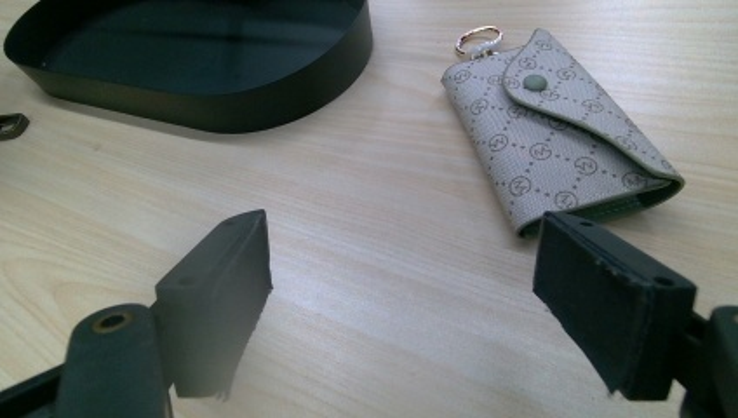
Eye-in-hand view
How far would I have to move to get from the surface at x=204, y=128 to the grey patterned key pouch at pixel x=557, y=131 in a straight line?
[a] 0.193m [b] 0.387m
a
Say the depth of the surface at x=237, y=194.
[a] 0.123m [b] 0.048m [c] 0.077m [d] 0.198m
d
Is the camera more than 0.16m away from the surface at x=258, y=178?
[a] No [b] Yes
b
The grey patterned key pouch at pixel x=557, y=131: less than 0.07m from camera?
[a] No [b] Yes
a
